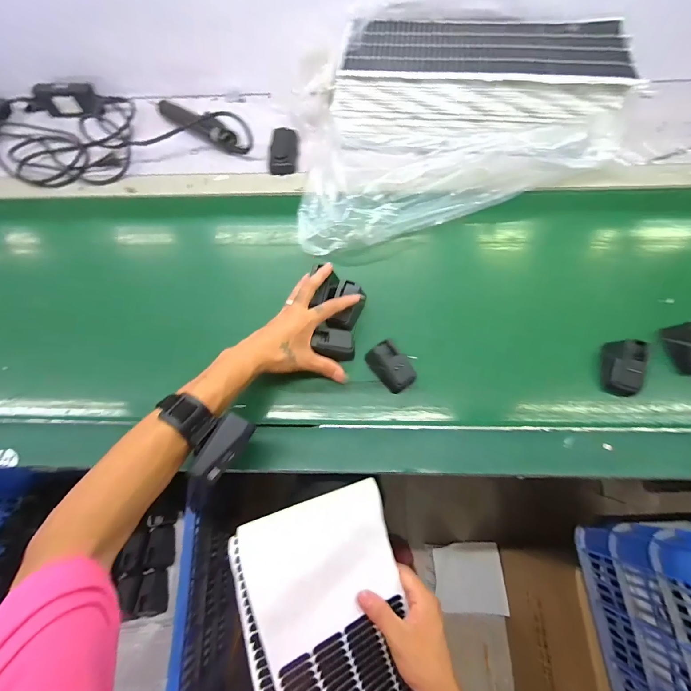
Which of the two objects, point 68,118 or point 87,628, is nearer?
point 87,628

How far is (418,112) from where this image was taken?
23.10 inches

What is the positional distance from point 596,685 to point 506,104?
957 mm

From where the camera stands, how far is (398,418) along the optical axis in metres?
0.441

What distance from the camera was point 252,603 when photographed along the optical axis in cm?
37.1

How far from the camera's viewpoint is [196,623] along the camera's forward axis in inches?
23.70

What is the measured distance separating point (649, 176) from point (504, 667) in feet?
3.730

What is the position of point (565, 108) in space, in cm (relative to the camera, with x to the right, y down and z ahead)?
(33.3, -36.0, 51.8)

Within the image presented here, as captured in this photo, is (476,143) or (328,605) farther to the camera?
(476,143)

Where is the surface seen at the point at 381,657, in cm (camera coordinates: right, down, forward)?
(4.3, 36.6, 40.1)

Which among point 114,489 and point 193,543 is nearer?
point 114,489

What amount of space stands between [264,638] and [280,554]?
0.081 metres

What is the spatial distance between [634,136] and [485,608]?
112.7 cm

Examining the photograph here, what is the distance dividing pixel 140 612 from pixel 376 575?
1.530 ft

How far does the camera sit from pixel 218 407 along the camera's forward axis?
0.368 meters

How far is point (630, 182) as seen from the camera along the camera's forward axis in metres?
0.565

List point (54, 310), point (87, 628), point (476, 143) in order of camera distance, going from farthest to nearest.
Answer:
1. point (54, 310)
2. point (476, 143)
3. point (87, 628)

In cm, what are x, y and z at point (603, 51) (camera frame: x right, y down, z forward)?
(40.6, -46.3, 53.8)

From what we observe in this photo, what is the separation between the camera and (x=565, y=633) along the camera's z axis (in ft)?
2.103

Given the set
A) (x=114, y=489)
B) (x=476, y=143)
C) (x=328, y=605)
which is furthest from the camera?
(x=476, y=143)

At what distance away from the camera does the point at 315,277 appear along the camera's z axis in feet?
1.525

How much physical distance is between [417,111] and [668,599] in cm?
81.8

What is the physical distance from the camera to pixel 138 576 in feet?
2.017
